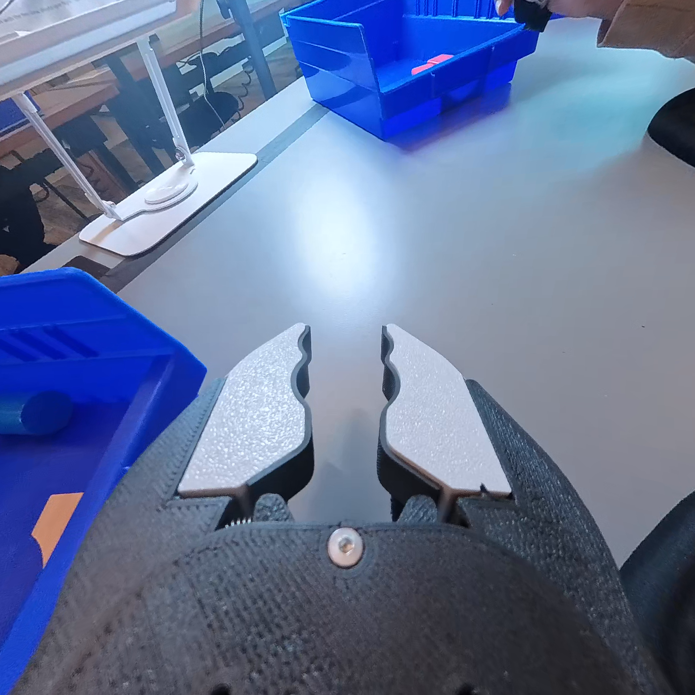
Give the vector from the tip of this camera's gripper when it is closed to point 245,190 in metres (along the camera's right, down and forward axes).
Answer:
(-0.127, -0.188, 0.221)

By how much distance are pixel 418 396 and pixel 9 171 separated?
1.74 metres

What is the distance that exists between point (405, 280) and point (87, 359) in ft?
0.68

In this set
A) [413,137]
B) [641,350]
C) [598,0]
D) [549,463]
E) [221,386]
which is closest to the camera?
[549,463]

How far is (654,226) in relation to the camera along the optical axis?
7.68 inches

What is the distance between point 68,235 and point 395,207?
3.08 m

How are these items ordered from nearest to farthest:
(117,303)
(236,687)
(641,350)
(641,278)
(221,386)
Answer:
(236,687) < (221,386) < (117,303) < (641,350) < (641,278)

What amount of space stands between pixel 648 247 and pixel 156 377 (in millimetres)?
303

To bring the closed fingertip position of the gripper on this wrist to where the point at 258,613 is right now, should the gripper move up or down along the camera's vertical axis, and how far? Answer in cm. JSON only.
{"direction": "down", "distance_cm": 4.7}

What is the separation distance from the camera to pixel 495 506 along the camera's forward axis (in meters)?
0.06

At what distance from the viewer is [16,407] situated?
0.18 metres

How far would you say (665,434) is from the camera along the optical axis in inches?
5.12

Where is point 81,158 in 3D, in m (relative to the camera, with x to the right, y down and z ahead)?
(-1.077, -0.765, 1.179)

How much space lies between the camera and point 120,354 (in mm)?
162

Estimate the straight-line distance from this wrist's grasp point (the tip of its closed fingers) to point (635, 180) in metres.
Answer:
0.26

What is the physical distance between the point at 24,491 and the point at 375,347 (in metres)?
0.24

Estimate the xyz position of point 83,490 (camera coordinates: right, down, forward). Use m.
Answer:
(-0.160, 0.087, 0.176)

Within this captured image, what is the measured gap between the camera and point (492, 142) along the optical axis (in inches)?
11.75

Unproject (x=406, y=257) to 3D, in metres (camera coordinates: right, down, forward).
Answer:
(0.047, -0.072, 0.232)

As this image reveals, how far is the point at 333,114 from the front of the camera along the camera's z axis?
44.4cm

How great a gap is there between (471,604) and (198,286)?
0.966 feet

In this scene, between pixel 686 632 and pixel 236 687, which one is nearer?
pixel 236 687

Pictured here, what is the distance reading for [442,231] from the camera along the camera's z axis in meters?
0.24

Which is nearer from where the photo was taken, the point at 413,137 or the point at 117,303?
the point at 117,303

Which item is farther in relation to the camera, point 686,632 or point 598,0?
point 598,0

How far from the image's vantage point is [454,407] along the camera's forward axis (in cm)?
8.4

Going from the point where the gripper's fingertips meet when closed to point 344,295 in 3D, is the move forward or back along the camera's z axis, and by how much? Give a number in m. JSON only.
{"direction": "forward", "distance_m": 0.080}
